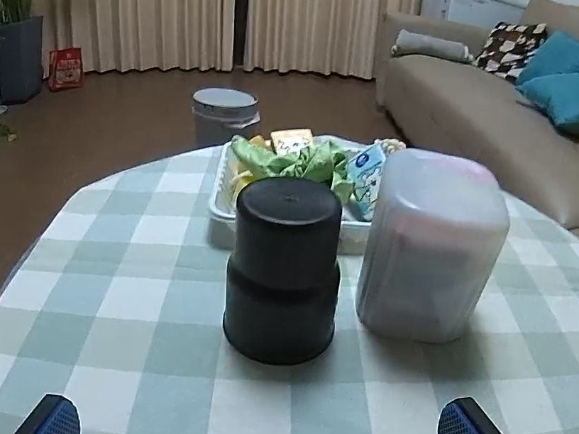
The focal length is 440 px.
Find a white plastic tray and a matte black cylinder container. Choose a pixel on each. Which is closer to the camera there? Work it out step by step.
White plastic tray: at (221, 210), depth ≈ 43.9 cm
Matte black cylinder container: at (283, 271), depth ≈ 27.4 cm
Comparison: 27.4 < 43.9
Answer: matte black cylinder container
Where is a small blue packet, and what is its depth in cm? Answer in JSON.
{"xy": [367, 173], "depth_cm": 45.8}
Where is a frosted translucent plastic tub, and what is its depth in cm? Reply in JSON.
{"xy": [431, 249], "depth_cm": 27.3}
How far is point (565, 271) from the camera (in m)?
0.421
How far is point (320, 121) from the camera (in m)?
2.012
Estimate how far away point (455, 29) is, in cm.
184.4
